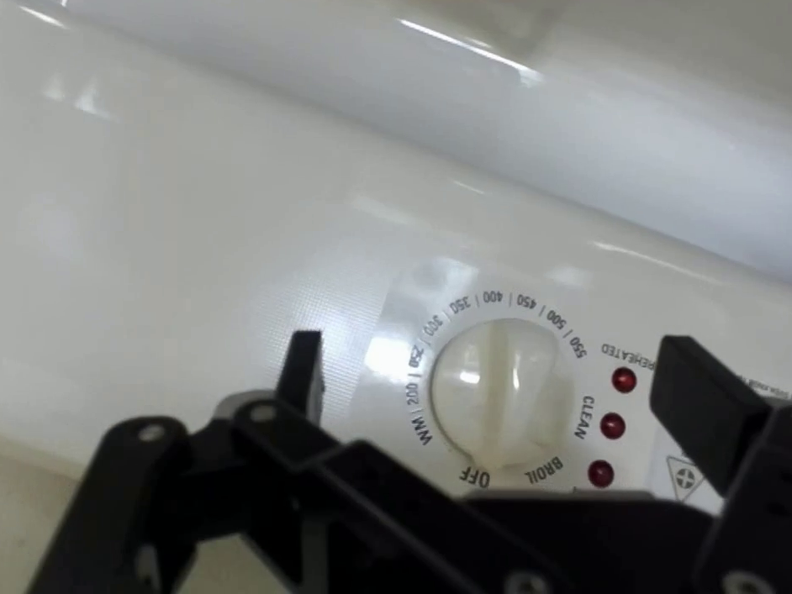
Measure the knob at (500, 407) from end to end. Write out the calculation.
Physical span ≈ 5.1 cm
Edges: (486, 321), (510, 465)
Span in the image = √((510 − 486)² + (465 − 321)²) = 146 px
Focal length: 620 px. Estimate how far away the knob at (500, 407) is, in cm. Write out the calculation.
Distance from the camera = focal length × physical span ÷ span in the image = 620 × 5.1 ÷ 146 = 21.7 cm
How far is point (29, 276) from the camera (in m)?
0.22
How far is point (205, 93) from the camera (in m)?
0.23
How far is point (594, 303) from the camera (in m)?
0.23
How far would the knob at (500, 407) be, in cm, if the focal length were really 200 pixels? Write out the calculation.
Distance from the camera = focal length × physical span ÷ span in the image = 200 × 5.1 ÷ 146 = 7.0 cm
